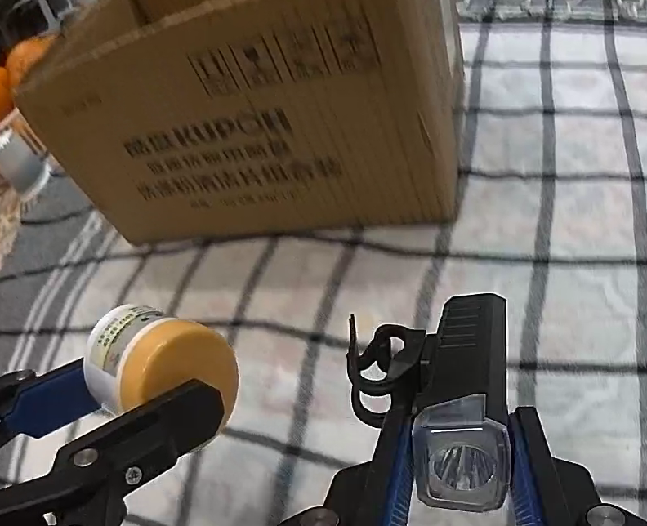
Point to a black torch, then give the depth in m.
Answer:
[465,386], 0.104 m

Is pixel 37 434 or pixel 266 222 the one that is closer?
pixel 37 434

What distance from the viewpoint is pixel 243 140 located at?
23.9 cm

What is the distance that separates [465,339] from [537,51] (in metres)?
0.30

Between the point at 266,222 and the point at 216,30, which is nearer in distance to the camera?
the point at 216,30

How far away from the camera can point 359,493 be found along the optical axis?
8.5cm

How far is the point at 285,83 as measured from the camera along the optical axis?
0.20 meters

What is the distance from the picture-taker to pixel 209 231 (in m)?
0.31

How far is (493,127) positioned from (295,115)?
0.472ft

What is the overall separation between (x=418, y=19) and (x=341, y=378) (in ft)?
0.53

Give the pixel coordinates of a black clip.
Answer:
[381, 374]

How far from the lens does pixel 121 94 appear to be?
225mm

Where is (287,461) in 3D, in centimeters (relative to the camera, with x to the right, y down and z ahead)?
(-1.9, 8.9, 21.8)

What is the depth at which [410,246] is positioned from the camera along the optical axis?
0.26m

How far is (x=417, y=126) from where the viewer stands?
0.21 meters

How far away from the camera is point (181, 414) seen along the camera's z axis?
0.431ft

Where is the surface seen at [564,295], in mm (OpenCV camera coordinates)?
(111, 15, 214)

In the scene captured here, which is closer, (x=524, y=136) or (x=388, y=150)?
(x=388, y=150)

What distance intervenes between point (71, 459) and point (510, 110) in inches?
12.03
